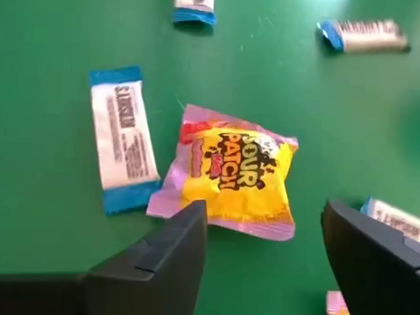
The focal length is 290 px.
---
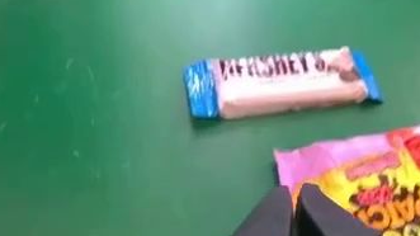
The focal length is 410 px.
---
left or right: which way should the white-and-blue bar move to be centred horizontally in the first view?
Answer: Right
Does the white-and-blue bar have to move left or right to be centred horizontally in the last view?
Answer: Left
